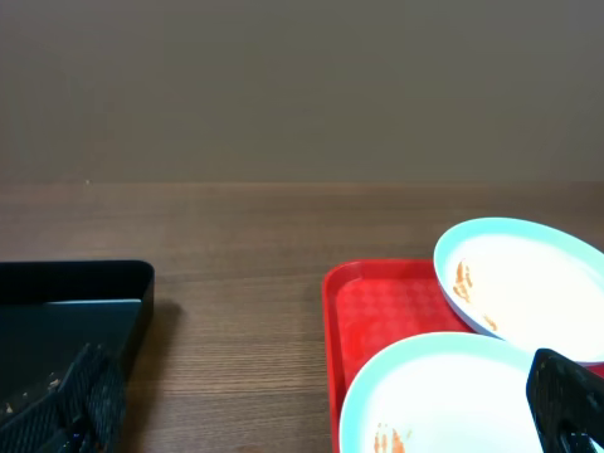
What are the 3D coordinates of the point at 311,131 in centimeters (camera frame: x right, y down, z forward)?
(1.4, -13.6, 58.5)

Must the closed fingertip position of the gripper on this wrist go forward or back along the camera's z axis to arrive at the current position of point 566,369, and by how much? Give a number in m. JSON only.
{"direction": "back", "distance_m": 0.017}

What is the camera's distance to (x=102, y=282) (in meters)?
0.367

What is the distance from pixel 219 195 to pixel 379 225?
227 mm

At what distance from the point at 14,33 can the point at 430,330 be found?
0.585 meters

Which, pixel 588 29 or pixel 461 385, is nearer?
pixel 461 385

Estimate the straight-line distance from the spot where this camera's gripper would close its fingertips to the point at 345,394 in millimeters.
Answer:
216

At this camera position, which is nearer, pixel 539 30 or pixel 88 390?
pixel 88 390

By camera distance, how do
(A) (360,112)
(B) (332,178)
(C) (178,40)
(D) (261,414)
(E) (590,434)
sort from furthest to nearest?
(B) (332,178)
(A) (360,112)
(C) (178,40)
(D) (261,414)
(E) (590,434)

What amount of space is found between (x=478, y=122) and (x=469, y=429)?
0.457 m

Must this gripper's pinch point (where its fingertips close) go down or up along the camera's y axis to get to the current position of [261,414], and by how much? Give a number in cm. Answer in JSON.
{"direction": "down", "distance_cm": 9.5}

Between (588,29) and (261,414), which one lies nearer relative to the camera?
(261,414)

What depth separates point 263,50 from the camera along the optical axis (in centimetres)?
52.9

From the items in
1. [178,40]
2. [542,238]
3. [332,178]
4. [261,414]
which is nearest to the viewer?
[261,414]

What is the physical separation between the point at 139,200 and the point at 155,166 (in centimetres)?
6.8

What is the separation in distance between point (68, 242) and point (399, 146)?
448mm

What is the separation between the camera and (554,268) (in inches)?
15.90

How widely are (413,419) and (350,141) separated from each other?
1.352 ft

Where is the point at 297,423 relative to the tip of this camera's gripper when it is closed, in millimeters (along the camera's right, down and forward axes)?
(-7, 98, 179)

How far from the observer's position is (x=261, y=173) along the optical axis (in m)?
0.615

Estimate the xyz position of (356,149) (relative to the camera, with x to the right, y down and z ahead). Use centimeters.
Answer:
(8.1, -11.4, 60.0)

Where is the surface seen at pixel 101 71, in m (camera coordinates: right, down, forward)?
(-0.256, -0.199, 0.536)

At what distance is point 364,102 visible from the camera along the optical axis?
566 millimetres

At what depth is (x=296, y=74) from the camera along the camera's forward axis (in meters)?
0.545

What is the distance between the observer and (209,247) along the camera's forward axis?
463 millimetres

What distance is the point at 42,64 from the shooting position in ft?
1.739

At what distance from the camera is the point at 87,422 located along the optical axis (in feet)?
0.278
